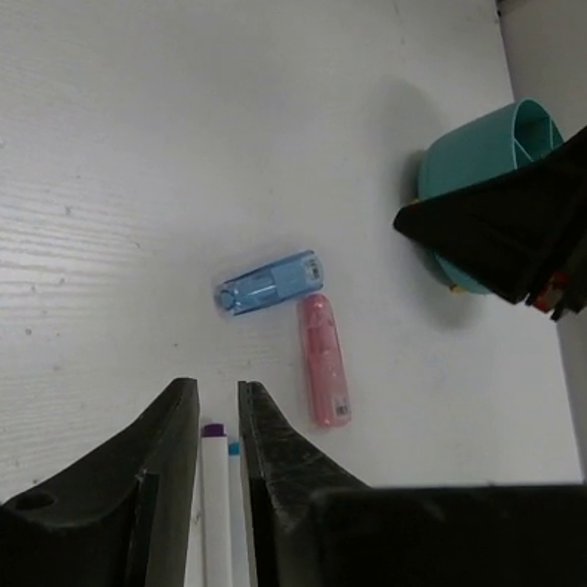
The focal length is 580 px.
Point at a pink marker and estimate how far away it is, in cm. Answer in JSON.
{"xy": [323, 356], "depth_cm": 36.6}
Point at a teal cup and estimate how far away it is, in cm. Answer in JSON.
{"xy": [486, 159], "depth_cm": 42.8}
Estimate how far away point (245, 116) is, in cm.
36.8
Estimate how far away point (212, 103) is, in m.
0.35
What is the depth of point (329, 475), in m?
0.08
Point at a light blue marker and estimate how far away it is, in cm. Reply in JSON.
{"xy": [267, 282], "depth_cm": 33.9}
